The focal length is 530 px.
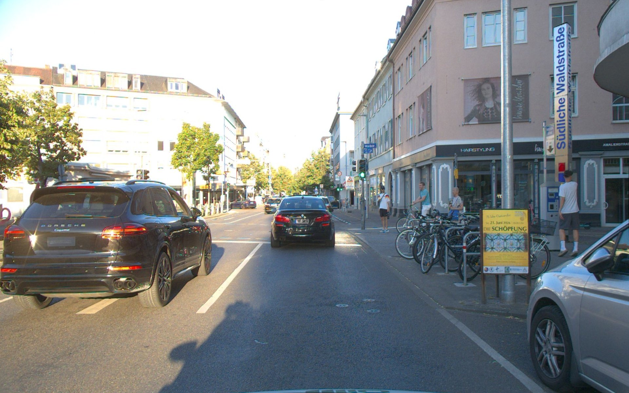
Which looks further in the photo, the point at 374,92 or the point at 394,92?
the point at 374,92

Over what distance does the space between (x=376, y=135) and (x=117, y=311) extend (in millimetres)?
41659

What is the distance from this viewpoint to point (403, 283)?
9.17 metres

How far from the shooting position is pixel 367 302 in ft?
25.2

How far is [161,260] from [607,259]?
5326mm

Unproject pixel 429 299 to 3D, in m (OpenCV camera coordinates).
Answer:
(1.63, 1.50, 7.85)

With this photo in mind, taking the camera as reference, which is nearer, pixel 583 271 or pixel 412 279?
pixel 583 271

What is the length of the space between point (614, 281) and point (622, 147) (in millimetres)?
23096

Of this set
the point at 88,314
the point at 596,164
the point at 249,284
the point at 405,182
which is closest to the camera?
the point at 88,314

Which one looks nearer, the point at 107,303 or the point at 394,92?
the point at 107,303

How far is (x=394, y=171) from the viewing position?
3803 cm

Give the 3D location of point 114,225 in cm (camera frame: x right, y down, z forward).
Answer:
(-248, 37, 639)

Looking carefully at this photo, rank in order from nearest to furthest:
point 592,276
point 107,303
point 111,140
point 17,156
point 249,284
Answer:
point 592,276 < point 107,303 < point 249,284 < point 17,156 < point 111,140

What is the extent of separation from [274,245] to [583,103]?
1688 centimetres

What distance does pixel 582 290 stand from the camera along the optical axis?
3885 millimetres

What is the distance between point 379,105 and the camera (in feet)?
152

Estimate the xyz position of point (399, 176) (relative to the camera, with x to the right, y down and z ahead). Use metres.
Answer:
(5.45, -1.08, 36.32)

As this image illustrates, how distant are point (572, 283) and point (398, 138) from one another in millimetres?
33502

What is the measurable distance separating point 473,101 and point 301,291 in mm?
19691

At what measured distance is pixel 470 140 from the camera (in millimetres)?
25606

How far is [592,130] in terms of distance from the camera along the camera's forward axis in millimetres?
23942

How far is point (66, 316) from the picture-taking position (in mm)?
6690

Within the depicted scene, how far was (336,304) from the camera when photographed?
294 inches
